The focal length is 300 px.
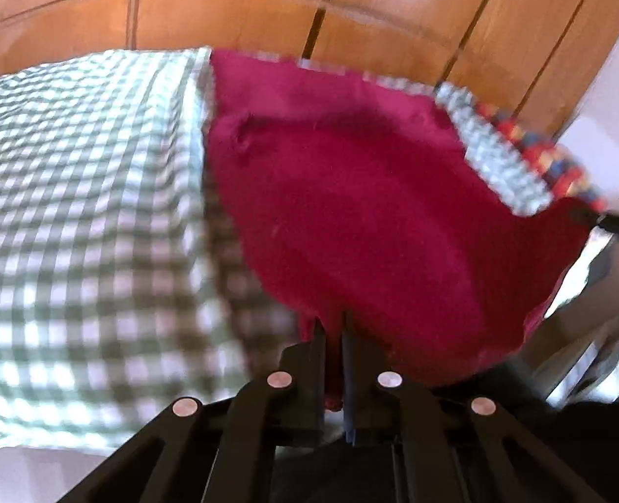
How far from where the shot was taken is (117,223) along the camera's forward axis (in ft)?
0.664

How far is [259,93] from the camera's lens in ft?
1.111

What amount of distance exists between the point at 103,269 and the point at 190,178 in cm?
10.3

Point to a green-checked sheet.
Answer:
(59, 223)

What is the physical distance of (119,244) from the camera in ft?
0.635

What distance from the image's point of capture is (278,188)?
27.7cm

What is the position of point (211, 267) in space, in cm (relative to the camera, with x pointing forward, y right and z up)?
(20.0, -6.7, -1.1)

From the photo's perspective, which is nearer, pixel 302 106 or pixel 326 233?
pixel 326 233

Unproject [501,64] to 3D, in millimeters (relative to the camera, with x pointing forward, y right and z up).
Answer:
(643, 570, 568)

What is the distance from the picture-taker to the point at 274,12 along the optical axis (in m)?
0.473

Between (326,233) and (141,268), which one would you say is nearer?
(141,268)

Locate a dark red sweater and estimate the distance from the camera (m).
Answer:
(369,212), 0.285 m

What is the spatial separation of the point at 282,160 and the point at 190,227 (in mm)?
134

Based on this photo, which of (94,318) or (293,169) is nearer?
(94,318)

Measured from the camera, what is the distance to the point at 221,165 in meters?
0.281

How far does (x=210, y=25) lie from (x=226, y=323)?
59.4cm

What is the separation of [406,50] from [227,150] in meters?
0.592

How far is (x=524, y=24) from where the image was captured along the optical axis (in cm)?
51.2

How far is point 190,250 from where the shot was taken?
0.202 m
